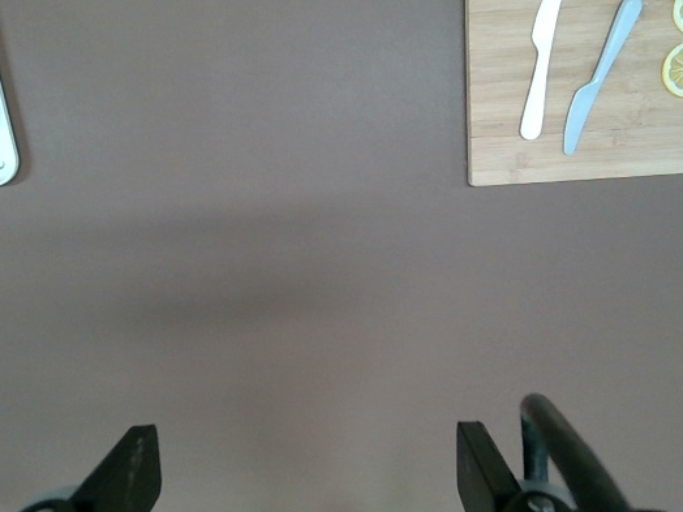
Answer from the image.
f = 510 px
Pixel <104, 274> and pixel <679, 134>: distance? (Unit: inches) Leave out the unit.
Answer:
27.3
Determine the distance from pixel <98, 77> to pixel <365, 232>. (Unit: inches) Leave out the unit.
Answer:
13.9
how far apart pixel <583, 328> and pixel <179, 16>
(Unit: inches) Leave out the unit.
Answer:
23.7
Tell me if pixel <365, 232> is nearer to the camera than 20in. (yes/no)
Answer:
no
Depth reading at pixel <583, 328>? (Unit: inches) Leave out the unit.
Answer:
24.6
